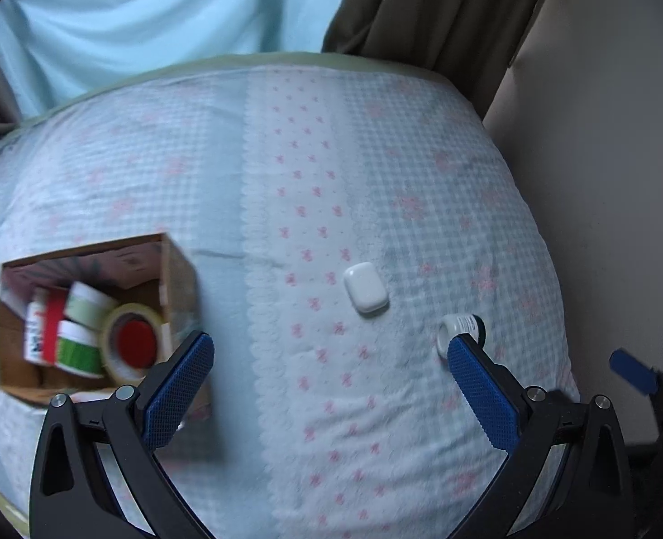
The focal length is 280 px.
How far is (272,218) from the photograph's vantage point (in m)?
0.342

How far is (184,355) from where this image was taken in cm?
9.0

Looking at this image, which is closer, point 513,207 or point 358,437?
point 358,437

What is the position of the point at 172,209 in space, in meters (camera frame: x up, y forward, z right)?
(0.079, 0.327, -0.217)

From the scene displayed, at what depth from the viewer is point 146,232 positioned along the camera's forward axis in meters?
0.311

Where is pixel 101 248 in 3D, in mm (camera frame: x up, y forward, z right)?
(17, 210, -232)

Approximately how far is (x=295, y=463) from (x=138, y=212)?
37.9cm

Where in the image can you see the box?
(20,377)

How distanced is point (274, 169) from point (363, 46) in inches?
17.84

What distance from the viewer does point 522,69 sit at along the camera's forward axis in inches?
17.66

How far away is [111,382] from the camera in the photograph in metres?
0.242

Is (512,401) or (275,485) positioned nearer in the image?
(512,401)

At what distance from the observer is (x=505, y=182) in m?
0.438

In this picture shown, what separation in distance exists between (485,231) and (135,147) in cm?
59.1

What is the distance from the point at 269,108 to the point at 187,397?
1.502ft

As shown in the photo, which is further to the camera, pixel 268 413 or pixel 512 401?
pixel 268 413

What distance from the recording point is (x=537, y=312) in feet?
1.135

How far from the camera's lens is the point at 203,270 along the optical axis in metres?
0.310
